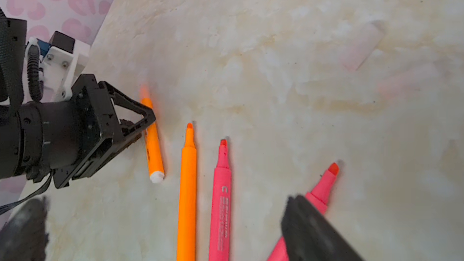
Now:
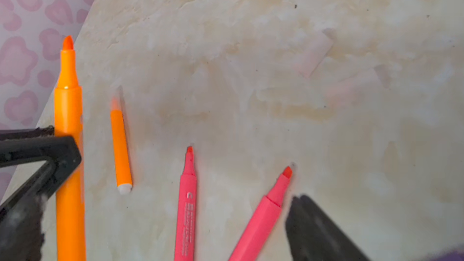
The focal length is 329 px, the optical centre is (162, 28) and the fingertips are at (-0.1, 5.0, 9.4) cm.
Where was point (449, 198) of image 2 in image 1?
out of view
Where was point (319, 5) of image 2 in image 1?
out of view
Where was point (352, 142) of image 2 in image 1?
[407, 139]
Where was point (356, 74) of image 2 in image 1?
[410, 69]
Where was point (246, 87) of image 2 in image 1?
[284, 80]
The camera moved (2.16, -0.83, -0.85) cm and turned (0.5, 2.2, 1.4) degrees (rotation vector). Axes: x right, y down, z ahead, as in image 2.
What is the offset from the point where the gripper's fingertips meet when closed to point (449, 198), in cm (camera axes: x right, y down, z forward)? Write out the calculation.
Same point in image 1: out of view, so can't triangulate
Depth ≈ 18.5 cm
Right of the camera ≈ 16.2 cm
Down from the camera ≈ 9.0 cm
Offset = (right, down, depth) − fingertips = (16.2, 9.0, 18.5) − (-0.1, 5.0, 9.4) = (16.3, 4.0, 9.1) cm
Is that point where the fingertips would close? no
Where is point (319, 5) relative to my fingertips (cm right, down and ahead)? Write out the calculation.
Same point in image 1: out of view, so can't triangulate
Depth ≈ 30.1 cm
Right of the camera = (x − centre x) × depth / focal length = (319 − 162) × 30.1 / 329 = 14.4 cm
Down from the camera = (y − centre y) × depth / focal length = (5 − 28) × 30.1 / 329 = -2.1 cm
Offset = (right, down, depth) − fingertips = (14.4, -2.1, 30.1) − (-0.1, 5.0, 9.4) = (14.5, -7.1, 20.7) cm
Is that point where the fingertips would close? no
